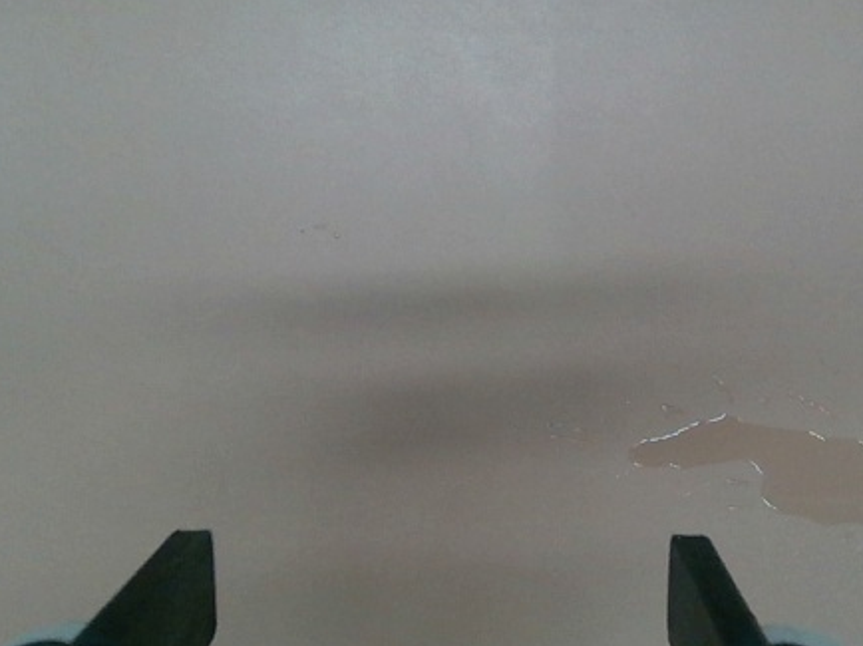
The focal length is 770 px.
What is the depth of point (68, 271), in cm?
53.8
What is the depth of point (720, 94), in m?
0.54
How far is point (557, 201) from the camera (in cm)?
54.3
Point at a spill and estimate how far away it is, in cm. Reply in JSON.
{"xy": [820, 480], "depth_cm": 57.9}
